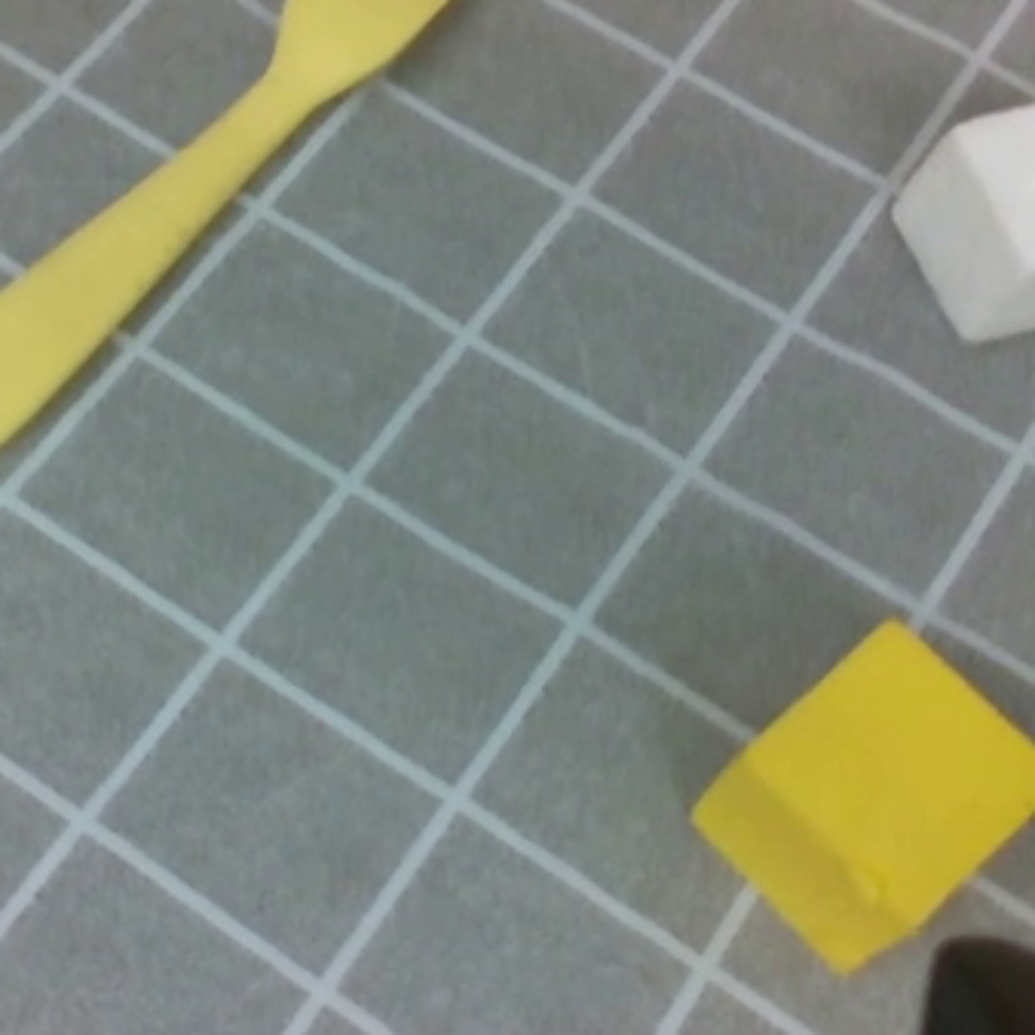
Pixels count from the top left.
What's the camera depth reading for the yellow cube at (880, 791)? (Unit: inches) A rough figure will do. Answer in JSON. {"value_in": 12}
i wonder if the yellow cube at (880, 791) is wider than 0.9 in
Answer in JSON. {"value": true}
